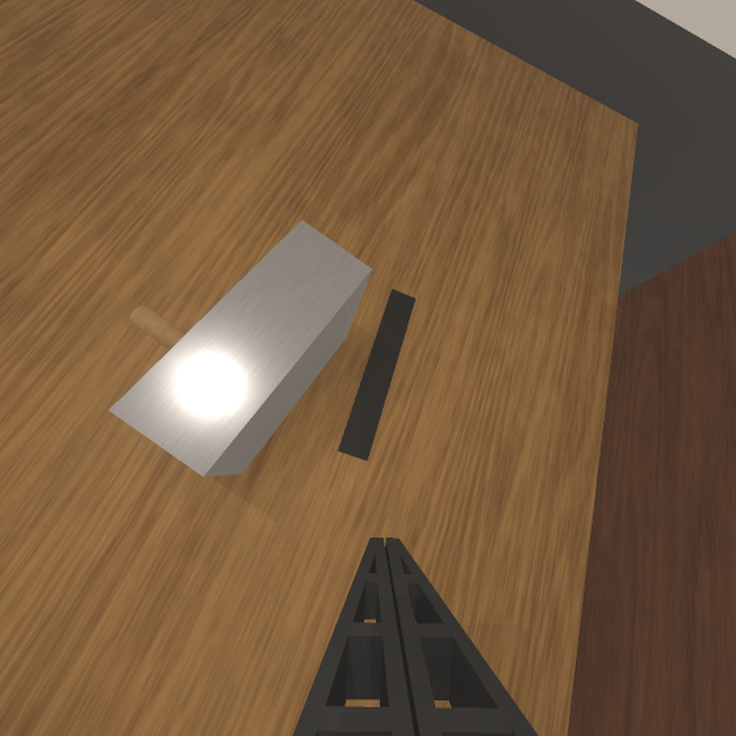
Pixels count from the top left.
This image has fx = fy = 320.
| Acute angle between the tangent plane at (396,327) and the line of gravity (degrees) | 90 |
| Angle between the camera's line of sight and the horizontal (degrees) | 69 |
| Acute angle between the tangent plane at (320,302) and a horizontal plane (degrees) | 0 |
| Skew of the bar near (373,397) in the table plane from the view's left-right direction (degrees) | 72 |
